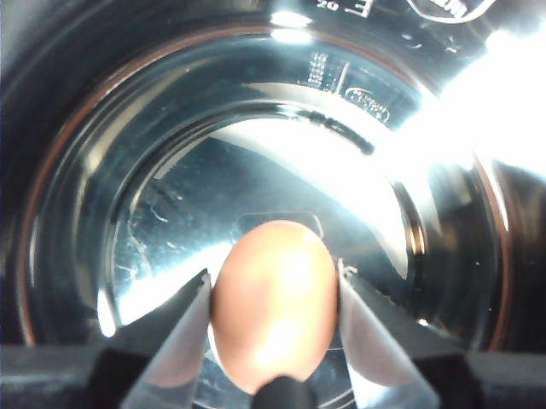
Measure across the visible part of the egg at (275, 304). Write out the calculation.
True size ≈ 3.9 cm
Endpoints: (212, 317), (337, 293)
Size in pixels = √((337 - 212)² + (317 - 293)²) = 127 px
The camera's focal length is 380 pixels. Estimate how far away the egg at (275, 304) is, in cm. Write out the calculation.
Depth = focal length × true size / size in pixels = 380 × 3.9 / 127 = 11.7 cm
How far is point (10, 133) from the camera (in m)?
0.118
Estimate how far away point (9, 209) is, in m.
0.134
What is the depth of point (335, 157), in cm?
18.1
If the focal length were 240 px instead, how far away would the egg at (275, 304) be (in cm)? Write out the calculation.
Depth = focal length × true size / size in pixels = 240 × 3.9 / 127 = 7.4 cm
